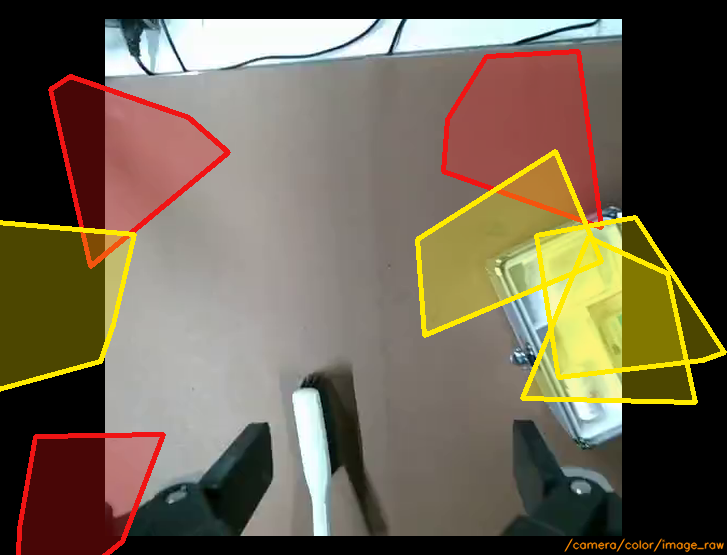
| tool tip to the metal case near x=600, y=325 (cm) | 42.2 |
